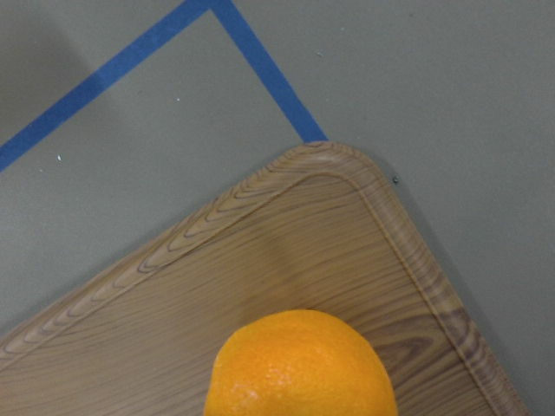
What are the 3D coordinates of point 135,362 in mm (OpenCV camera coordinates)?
(-67, 73, 190)

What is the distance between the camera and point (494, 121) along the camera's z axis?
0.185 meters

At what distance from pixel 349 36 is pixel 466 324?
0.141 metres

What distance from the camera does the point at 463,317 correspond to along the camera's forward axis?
180 millimetres

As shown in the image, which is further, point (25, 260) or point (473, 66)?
point (25, 260)

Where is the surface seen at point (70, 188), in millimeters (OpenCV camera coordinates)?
(-103, -11, 200)

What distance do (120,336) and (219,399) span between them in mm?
74

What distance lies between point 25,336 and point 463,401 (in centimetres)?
20.9

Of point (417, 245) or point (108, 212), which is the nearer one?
point (417, 245)

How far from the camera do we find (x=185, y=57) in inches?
7.53

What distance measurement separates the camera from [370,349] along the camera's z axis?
156 mm

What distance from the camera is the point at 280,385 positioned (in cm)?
13.3

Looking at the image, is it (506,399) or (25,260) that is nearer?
(506,399)

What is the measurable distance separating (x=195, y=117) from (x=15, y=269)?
0.400 feet

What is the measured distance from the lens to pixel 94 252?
20.2 centimetres

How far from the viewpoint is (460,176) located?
18.8cm

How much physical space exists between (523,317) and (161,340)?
0.563ft

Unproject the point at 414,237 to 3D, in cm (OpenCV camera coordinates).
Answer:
(6.1, 1.2, 17.9)

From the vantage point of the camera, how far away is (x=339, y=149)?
7.12 inches

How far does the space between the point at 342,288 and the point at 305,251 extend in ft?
0.076

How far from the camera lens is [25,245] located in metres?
0.204
